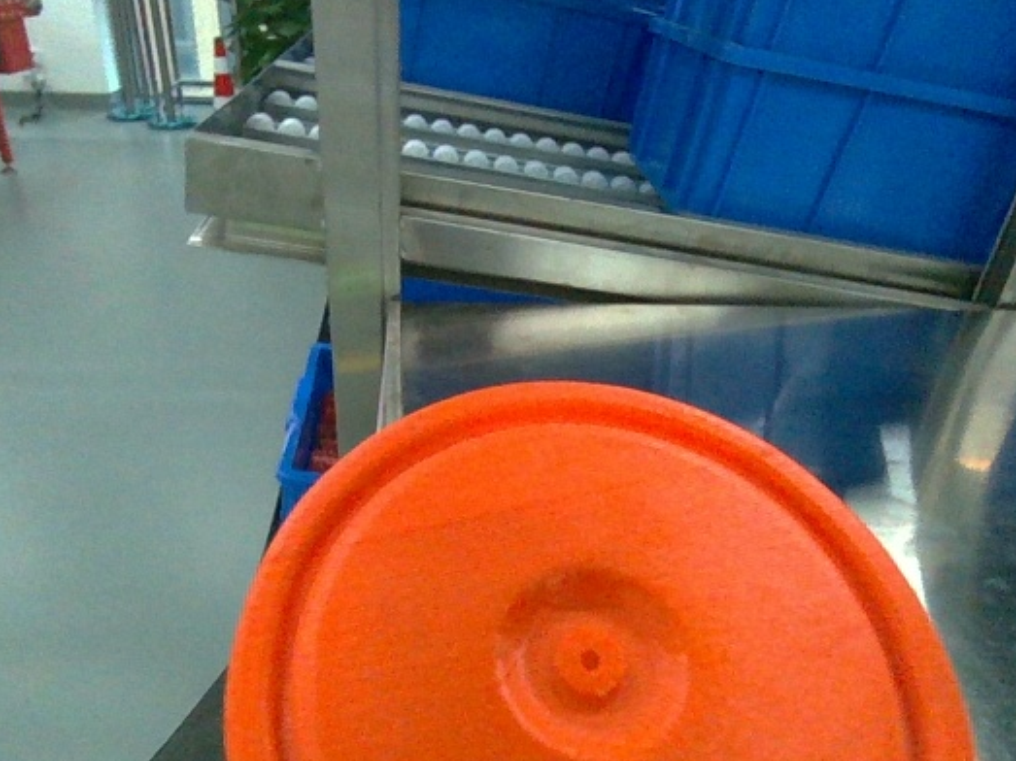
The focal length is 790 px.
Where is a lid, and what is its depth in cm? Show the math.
Pixel: (568, 624)
Edge pixels: (241, 626), (929, 626)
Size in the image = 929 - 241 = 688 px
Actual size ≈ 6.0 cm
Depth = focal length × actual size / size in the image = 790 × 6.0 / 688 = 6.9 cm
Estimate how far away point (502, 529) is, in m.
0.07
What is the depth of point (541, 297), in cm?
74.9
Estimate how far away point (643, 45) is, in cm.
112.7
